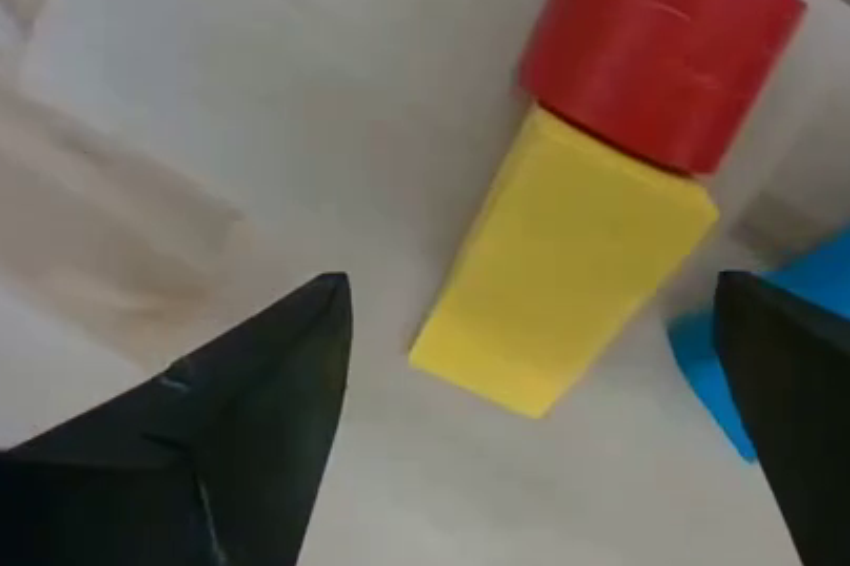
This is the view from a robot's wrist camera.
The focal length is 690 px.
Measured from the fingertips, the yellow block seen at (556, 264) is 0.7 centimeters away.
